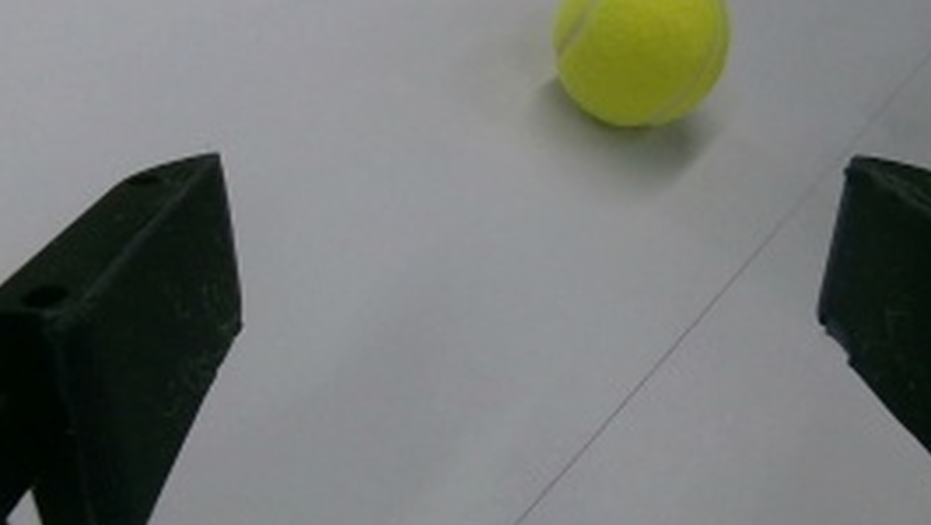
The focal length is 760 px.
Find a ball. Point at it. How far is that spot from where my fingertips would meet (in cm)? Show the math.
Where the fingertips would meet: pixel (516, 233), depth ≈ 10.8 cm
Ball: pixel (642, 36), depth ≈ 26.5 cm
Forward = object depth − fingertip depth = 26.5 − 10.8 = 15.7 cm
Right of the fingertips ≈ 5.1 cm
Down from the fingertips ≈ -7.6 cm
Straight-line distance = √(forward² + right² + down²) = √(15.7² + 5.1² + (-7.6)²) = 18.2 cm
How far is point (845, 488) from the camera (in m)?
0.227
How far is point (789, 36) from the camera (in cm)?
37.8
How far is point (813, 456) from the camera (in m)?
0.231
